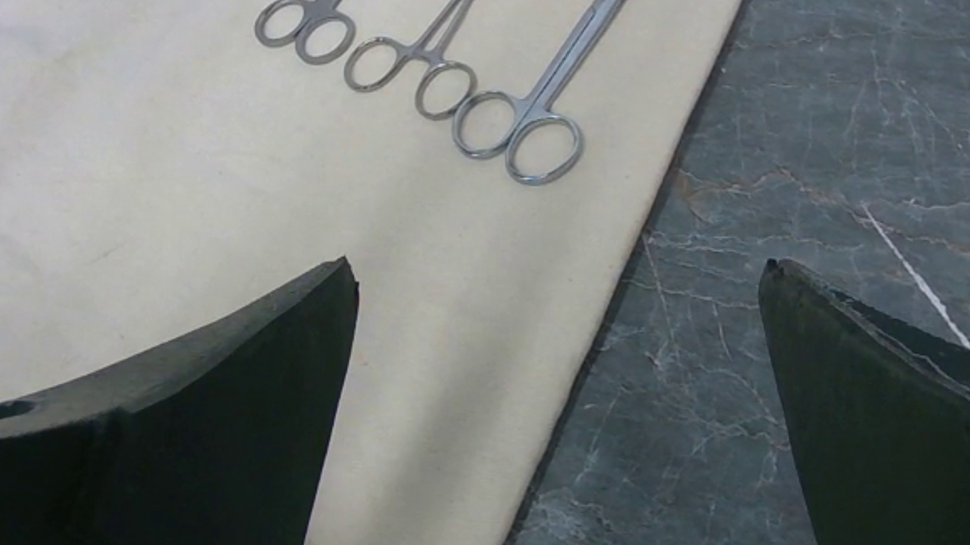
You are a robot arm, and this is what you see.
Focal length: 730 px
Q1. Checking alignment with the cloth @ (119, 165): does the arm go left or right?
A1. Left

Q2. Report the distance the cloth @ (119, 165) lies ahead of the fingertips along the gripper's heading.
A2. Around 12.4 cm

